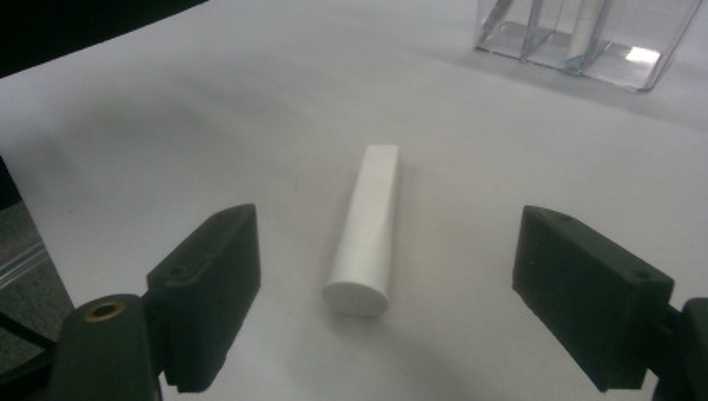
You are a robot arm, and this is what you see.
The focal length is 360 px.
Operator: Hey, which is nearer the camera, point (486, 323) or point (109, 279)?
Robot: Point (486, 323), by the look of it.
Operator: Say the depth of point (224, 91).
Robot: Around 11.5 in.
Operator: Is the camera closer to point (622, 226) than to point (214, 306)? Return a boolean.
Robot: false
